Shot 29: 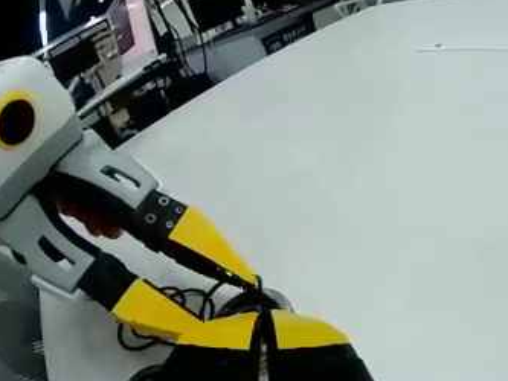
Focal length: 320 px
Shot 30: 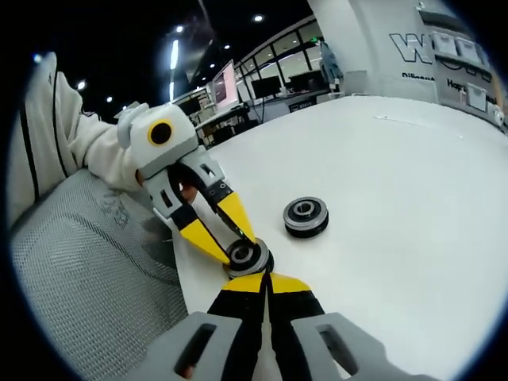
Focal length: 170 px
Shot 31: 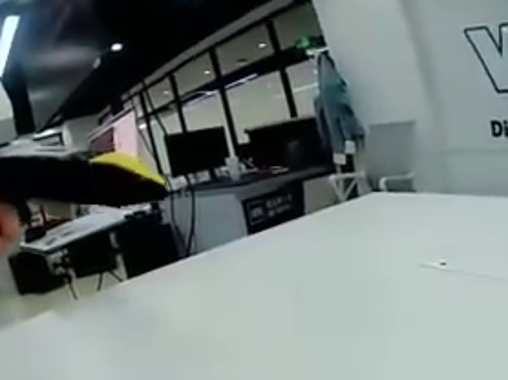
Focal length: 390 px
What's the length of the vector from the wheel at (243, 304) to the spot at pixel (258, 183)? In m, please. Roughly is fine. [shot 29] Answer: 0.14 m
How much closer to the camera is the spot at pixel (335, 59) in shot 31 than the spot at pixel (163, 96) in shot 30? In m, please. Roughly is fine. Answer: 1.26 m
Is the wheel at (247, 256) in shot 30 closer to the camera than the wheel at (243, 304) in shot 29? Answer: yes
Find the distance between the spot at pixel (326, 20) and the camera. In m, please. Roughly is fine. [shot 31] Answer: 2.70 m
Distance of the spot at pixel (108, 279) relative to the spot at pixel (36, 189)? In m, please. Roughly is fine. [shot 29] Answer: 0.07 m
